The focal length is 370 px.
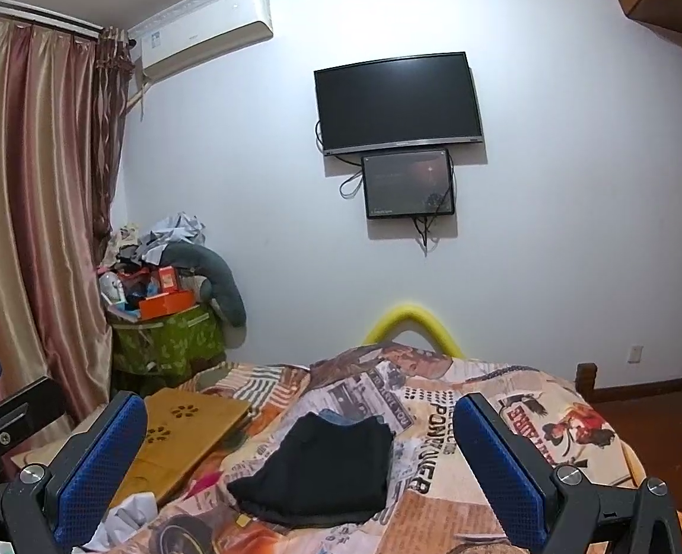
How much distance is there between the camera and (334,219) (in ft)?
5.702

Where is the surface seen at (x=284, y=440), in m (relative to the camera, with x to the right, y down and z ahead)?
(-0.100, 0.307, 0.635)

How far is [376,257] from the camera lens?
1.720 metres

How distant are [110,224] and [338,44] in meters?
1.655

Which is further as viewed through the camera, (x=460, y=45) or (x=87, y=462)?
(x=460, y=45)

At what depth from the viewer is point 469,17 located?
138.3cm

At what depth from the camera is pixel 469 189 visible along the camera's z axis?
1.556 m

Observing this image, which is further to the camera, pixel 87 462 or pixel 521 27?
pixel 521 27

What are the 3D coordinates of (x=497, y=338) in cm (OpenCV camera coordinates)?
(75.9, 28.5, 163.3)

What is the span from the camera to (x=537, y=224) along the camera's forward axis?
1.500 meters

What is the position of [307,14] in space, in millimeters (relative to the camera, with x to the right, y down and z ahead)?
(-130, -1389, 1571)

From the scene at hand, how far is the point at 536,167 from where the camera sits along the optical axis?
1.455 meters

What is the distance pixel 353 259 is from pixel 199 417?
3.524 ft

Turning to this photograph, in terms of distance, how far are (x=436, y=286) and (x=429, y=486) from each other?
123.8cm

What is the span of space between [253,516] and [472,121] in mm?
1602

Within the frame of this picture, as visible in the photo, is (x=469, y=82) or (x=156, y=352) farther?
(x=156, y=352)

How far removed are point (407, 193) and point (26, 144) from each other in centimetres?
187.7

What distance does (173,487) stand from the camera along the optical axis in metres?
0.608

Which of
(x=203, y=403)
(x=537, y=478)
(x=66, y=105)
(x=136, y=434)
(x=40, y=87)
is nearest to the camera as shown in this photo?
(x=537, y=478)

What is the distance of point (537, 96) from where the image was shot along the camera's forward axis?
1387mm

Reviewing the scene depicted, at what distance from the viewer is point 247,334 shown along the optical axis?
6.408ft

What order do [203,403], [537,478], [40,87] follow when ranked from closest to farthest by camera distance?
1. [537,478]
2. [203,403]
3. [40,87]

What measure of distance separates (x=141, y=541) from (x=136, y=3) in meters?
2.593
